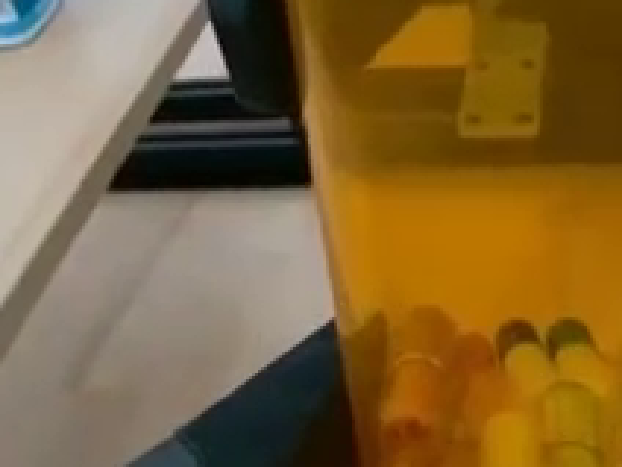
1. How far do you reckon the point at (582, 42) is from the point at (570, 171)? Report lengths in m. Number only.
0.009
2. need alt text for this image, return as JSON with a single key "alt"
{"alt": "Blurry close-up of cylindrical items seen through a translucent orange panel, beside a pale tabletop edge"}
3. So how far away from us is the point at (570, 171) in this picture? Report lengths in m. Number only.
0.064
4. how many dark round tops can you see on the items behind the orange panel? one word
Two
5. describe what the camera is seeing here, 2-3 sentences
A see-through orange panel fills the right side, with some upright cylindrical items visible through it near the bottom. On the left is the edge of a pale wood-look surface, with a bit of something blue at the top corner. Behind them are a pale floor and some dark parts, all rather blurry.
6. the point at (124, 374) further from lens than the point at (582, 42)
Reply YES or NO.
YES
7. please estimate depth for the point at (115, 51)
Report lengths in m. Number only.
0.387
